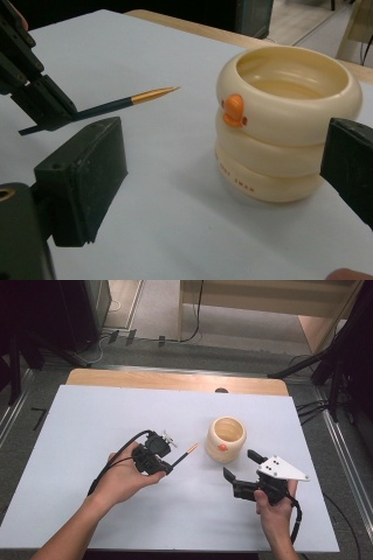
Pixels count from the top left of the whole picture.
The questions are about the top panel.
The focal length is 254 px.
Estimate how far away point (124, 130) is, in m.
0.280
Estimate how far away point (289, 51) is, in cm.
21.1
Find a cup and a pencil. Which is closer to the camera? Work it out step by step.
Cup: pixel (290, 117), depth ≈ 15.3 cm
Pencil: pixel (116, 104), depth ≈ 20.2 cm
Compare the depths: 15.3 < 20.2
Answer: cup
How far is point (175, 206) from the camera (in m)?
0.209
